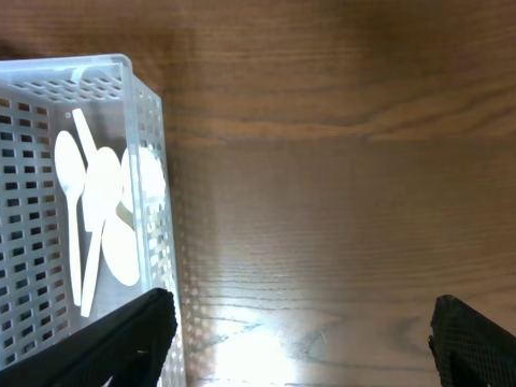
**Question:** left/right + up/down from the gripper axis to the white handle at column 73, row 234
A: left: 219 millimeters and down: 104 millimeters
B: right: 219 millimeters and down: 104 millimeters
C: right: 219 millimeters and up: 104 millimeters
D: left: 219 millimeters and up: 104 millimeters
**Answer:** A

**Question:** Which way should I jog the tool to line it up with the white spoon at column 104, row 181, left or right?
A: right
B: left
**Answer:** B

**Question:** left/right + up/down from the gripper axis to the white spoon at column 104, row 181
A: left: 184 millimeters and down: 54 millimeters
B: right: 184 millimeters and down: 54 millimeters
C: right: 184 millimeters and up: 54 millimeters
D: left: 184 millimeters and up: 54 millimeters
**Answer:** A

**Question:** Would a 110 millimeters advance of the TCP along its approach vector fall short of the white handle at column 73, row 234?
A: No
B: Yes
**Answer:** B

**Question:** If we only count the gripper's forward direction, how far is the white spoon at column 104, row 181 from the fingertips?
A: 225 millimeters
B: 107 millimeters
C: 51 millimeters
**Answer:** A

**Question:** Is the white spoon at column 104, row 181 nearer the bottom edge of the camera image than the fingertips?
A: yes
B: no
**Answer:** B

